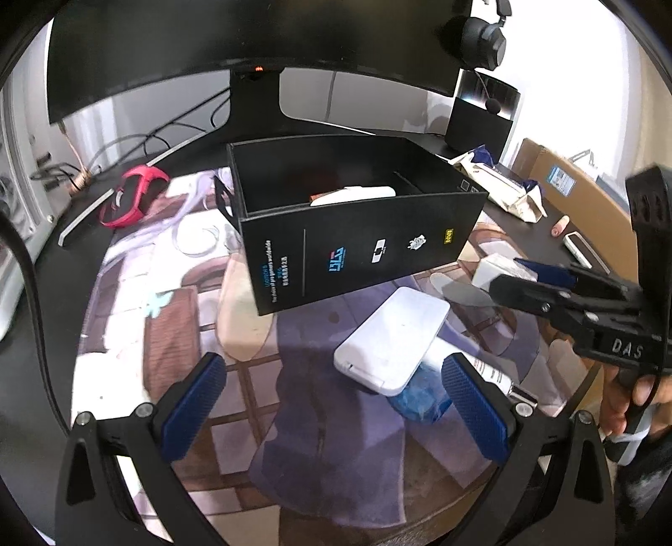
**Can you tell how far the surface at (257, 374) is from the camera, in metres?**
0.13

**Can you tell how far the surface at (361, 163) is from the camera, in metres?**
0.23

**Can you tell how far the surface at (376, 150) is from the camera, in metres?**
0.23

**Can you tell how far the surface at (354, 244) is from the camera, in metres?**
0.14

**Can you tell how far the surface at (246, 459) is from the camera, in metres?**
0.10

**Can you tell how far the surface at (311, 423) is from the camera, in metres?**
0.12

